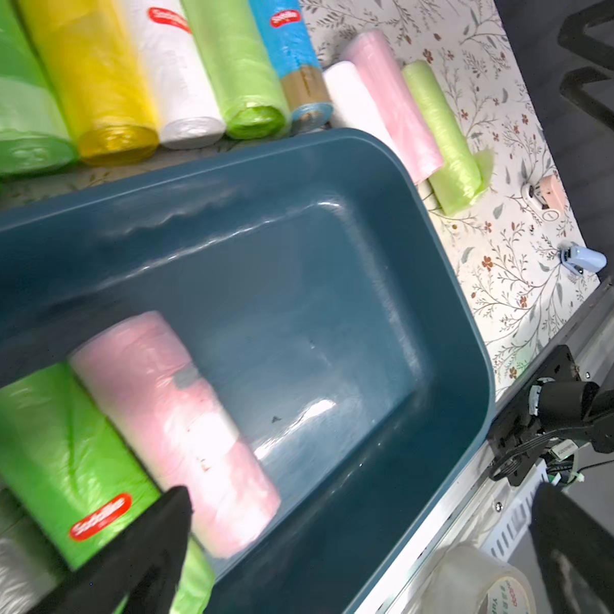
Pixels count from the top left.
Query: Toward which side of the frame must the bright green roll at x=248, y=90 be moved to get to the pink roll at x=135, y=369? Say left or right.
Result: Left
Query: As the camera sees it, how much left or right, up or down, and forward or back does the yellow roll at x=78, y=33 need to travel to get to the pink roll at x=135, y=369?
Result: Right: 0.046 m; down: 0.175 m; back: 0.021 m
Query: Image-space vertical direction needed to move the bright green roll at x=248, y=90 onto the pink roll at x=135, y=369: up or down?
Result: Down
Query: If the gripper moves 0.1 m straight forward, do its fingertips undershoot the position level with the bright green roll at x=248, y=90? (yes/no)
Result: Yes
